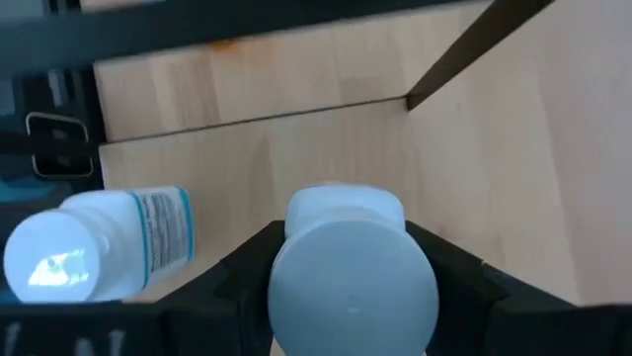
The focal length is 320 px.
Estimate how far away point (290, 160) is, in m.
0.198
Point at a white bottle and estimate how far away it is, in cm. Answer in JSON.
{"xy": [93, 248], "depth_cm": 12.2}
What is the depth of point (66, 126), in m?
0.224
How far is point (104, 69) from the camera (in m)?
0.254
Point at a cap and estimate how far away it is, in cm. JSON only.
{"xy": [354, 295], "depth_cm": 7.0}
